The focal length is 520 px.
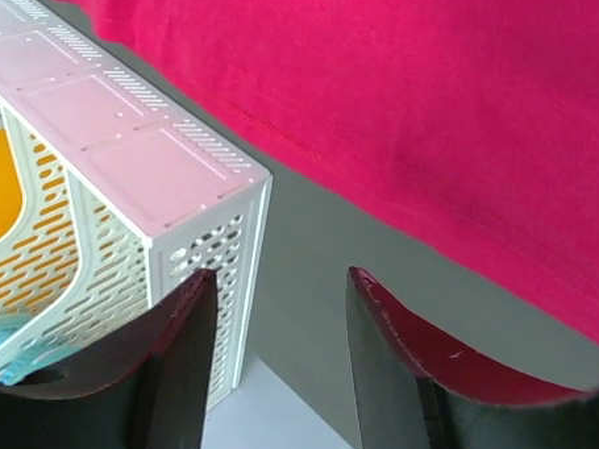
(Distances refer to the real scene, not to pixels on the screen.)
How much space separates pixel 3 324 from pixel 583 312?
1.332 feet

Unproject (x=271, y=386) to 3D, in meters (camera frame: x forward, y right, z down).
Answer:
(0.464, -0.025, 0.146)

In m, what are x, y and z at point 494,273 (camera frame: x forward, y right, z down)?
(0.227, 0.084, 0.021)

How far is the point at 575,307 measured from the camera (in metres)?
0.21

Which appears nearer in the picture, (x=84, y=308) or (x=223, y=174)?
(x=223, y=174)

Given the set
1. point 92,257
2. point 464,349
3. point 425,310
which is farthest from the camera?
point 92,257

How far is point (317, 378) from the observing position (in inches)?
14.94

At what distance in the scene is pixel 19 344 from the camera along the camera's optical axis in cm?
35.0

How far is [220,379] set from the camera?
0.45 metres

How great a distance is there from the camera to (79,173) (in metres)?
0.28

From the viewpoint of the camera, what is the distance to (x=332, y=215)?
0.29m

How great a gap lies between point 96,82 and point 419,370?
33.4 cm

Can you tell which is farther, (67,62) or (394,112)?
(67,62)

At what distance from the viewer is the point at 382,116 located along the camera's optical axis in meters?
0.23

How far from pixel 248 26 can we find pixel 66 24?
21.8cm

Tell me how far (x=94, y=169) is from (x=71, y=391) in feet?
0.80

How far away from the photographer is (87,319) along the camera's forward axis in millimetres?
393

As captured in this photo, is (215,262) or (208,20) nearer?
(208,20)

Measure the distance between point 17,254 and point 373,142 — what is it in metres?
0.32

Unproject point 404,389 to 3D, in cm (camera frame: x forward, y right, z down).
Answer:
(8.1, 1.6, 2.5)

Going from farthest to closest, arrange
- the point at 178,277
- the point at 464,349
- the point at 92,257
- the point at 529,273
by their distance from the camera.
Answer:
the point at 92,257 > the point at 178,277 > the point at 529,273 > the point at 464,349

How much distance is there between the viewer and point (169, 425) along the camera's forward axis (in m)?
0.09

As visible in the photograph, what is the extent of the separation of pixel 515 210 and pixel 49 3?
396mm
